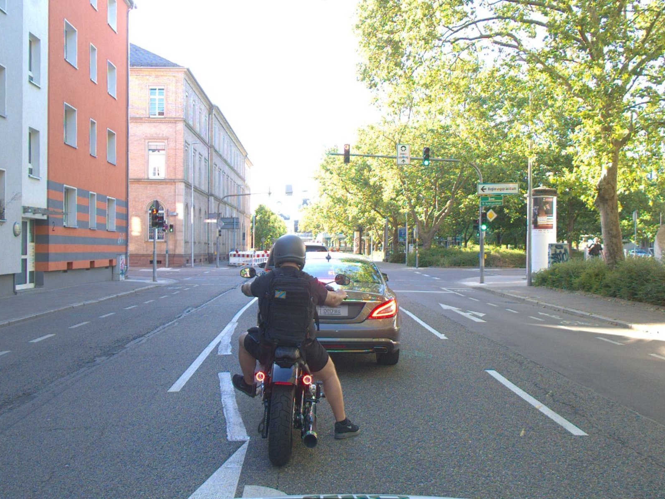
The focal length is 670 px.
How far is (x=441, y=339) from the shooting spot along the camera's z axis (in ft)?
37.7

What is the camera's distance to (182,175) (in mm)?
47918

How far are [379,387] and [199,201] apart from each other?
49.3 meters

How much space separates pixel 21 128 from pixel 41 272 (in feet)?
15.4

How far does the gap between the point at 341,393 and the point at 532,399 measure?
8.20 feet

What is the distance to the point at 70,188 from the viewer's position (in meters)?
24.1

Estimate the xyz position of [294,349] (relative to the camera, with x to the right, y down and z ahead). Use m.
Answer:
(-0.27, 0.69, 4.81)

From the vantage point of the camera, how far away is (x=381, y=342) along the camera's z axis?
25.9 ft

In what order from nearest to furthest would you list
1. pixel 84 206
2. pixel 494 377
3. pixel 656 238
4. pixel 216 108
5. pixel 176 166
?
pixel 494 377 < pixel 656 238 < pixel 84 206 < pixel 176 166 < pixel 216 108

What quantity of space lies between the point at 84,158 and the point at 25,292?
265 inches

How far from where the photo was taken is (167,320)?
1440 centimetres

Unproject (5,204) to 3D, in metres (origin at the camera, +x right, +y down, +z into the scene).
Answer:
(-9.08, -1.19, 18.48)

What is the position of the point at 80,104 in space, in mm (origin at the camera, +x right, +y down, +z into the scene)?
(-9309, -5116, 24583)

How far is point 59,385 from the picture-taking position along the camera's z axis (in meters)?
7.67

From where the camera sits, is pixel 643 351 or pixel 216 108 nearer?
pixel 643 351

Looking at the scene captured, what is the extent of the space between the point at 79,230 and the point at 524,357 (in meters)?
19.2

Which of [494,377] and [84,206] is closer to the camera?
[494,377]

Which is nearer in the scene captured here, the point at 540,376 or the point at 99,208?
the point at 540,376

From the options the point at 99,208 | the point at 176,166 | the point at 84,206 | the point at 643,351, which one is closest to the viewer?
the point at 643,351

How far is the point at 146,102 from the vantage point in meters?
47.8

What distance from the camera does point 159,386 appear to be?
24.3ft

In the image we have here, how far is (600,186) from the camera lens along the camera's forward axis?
2122 cm

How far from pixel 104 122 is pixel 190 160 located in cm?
2385
